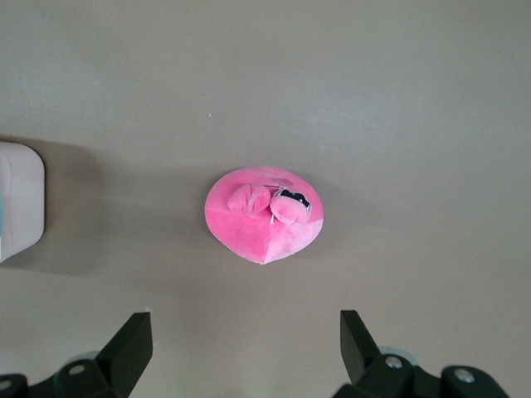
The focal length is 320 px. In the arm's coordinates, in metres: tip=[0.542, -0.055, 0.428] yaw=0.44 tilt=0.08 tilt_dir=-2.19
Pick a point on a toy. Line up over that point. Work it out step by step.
Toy: at (264, 217)
Spot straight below the gripper: (271, 213)
Gap right in the image ≈ -0.010 m
Gap up in the image ≈ -0.006 m
Image right, in the arm's axes = (cos(yaw), sin(yaw)) = (cos(0.44), sin(0.44)) = (0.905, 0.426)
Image up, in the arm's axes = (-sin(yaw), cos(yaw)) = (-0.426, 0.905)
Move = gap right × image right + gap up × image up = -0.010 × (0.905, 0.426) + (-0.006) × (-0.426, 0.905) = (-0.006, -0.010) m
Goal = tip + move = (0.542, -0.055) + (-0.006, -0.010) = (0.536, -0.065) m
Distance to move = √((-0.006)² + (-0.010)²) = 0.012 m
Lined up already (within 0.02 m)? 0.012 < 0.02, so yes
